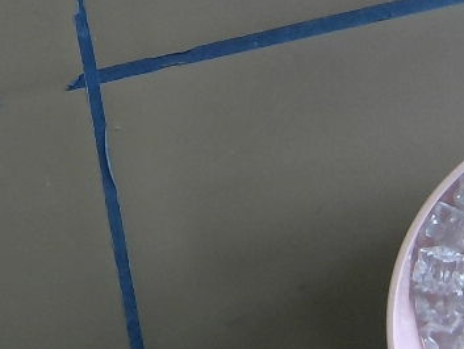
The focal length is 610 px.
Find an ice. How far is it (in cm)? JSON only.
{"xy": [439, 271], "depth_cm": 30.7}
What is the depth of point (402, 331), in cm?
28.8
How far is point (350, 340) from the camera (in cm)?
36.8
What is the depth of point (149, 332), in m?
0.40
